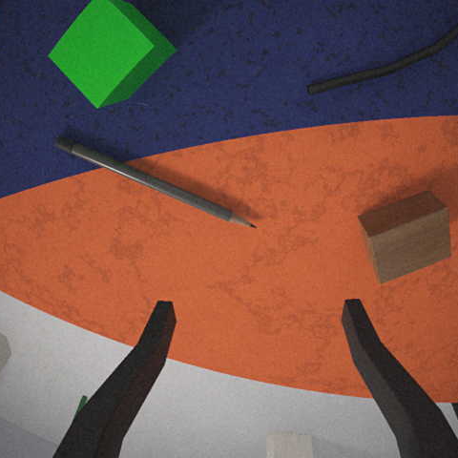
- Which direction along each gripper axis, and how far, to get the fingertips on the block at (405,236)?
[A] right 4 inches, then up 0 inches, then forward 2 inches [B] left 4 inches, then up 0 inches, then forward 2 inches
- [A] right 4 inches, then up 0 inches, then forward 2 inches
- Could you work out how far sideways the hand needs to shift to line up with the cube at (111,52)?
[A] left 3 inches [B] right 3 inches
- [A] left 3 inches
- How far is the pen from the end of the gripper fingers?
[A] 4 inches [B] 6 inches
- [A] 4 inches
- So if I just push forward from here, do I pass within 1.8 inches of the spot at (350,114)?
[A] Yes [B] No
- [B] No
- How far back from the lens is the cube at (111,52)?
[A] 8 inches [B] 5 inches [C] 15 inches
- [B] 5 inches
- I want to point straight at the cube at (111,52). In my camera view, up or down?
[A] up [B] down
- [A] up
